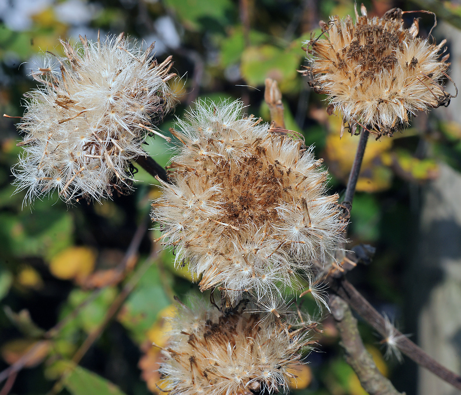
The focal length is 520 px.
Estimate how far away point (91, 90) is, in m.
0.100
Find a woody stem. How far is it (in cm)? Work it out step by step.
Pixel: (356, 166)
Endpoints: (347, 200), (366, 129)
Apparent size = sqrt((366 - 347)**2 + (200 - 129)**2) = 73 px
Actual size ~ 1.6 cm
Distance from the camera = focal length * actual size / apparent size = 520 * 1.6 / 73 = 11.4 cm
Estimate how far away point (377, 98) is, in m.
0.100
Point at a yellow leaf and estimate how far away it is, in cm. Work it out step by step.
Pixel: (73, 263)
Endpoints: (49, 270), (95, 256)
Apparent size = sqrt((95 - 49)**2 + (270 - 256)**2) = 48 px
Actual size ~ 2.0 cm
Distance from the camera = focal length * actual size / apparent size = 520 * 2.0 / 48 = 21.7 cm
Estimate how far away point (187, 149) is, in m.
0.102
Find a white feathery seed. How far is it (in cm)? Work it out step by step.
Pixel: (245, 203)
Endpoints: (188, 113), (296, 285)
Apparent size = sqrt((296 - 188)**2 + (285 - 113)**2) = 203 px
Actual size ~ 3.9 cm
Distance from the camera = focal length * actual size / apparent size = 520 * 3.9 / 203 = 10.0 cm
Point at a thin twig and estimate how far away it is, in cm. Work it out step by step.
Pixel: (358, 351)
Endpoints: (331, 297), (381, 394)
Apparent size = sqrt((381 - 331)**2 + (394 - 297)**2) = 109 px
Actual size ~ 2.5 cm
Distance from the camera = focal length * actual size / apparent size = 520 * 2.5 / 109 = 11.9 cm
